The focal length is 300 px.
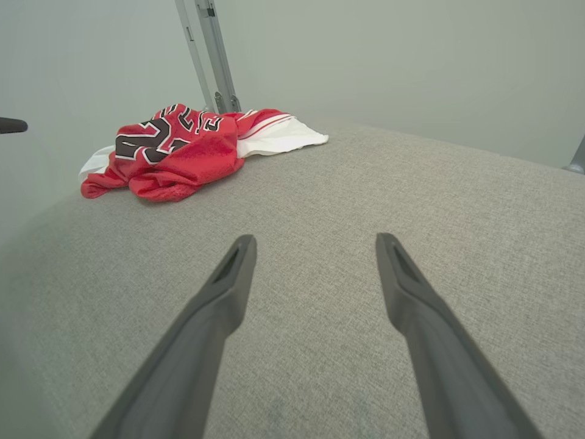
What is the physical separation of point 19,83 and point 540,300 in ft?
2.85

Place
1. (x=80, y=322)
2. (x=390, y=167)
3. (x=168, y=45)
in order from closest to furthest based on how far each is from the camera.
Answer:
(x=80, y=322) < (x=390, y=167) < (x=168, y=45)

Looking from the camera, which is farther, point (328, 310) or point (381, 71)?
point (381, 71)

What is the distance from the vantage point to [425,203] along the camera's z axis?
0.949 ft

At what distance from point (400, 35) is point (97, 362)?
73.2 centimetres

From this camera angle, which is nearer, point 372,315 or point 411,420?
point 411,420

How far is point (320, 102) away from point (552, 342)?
78.3 cm

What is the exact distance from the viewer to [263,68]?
90.6cm

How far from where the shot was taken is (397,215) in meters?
0.28

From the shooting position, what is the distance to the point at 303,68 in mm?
817

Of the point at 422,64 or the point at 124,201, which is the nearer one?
the point at 124,201

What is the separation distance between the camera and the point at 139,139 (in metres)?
0.37

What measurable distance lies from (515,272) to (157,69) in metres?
0.90

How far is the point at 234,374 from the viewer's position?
0.20 meters

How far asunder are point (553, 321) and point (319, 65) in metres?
0.76

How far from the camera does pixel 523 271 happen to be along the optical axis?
218 millimetres

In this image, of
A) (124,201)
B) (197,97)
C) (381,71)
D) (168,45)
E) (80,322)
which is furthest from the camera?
(197,97)

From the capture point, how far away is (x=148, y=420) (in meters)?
0.05

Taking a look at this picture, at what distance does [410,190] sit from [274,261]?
16.0cm

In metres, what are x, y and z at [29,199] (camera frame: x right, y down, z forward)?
(-0.567, -0.044, 0.650)

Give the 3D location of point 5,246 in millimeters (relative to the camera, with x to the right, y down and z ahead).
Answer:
(-360, 33, 375)

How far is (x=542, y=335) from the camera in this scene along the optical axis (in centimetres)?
18.1

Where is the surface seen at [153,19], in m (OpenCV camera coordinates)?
(-0.350, -0.502, 0.750)
